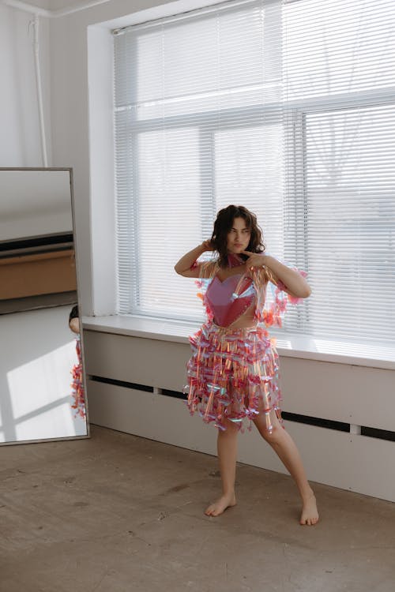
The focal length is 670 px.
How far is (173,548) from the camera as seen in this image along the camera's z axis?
106 inches

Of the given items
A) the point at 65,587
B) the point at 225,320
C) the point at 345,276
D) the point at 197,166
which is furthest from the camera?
the point at 197,166

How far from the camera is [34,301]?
157 inches

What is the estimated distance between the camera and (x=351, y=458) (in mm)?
3195

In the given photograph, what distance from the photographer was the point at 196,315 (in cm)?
422

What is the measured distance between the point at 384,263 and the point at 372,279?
0.10 meters

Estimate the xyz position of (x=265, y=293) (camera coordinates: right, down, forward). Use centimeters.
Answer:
(30, -1, 296)

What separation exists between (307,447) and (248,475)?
35cm

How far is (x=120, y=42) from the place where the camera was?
445 centimetres

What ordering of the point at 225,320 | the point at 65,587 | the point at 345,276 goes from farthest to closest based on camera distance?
the point at 345,276
the point at 225,320
the point at 65,587

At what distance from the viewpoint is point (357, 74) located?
339cm

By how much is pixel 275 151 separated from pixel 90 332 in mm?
1645

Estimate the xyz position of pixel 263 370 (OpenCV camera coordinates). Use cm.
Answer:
(29, 32, 292)

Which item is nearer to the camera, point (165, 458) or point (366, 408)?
point (366, 408)

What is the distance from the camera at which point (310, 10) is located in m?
3.54

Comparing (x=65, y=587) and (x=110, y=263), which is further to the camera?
(x=110, y=263)

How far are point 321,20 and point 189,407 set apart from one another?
210 centimetres

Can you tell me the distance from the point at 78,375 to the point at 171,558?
1.73 m

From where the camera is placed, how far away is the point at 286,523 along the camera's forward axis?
2.90 metres

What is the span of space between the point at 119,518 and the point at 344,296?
1577mm

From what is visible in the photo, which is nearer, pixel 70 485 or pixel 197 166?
pixel 70 485

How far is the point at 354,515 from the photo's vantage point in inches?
117

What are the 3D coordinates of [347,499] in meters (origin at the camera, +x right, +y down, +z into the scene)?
(0.70, 0.95, 3.14)
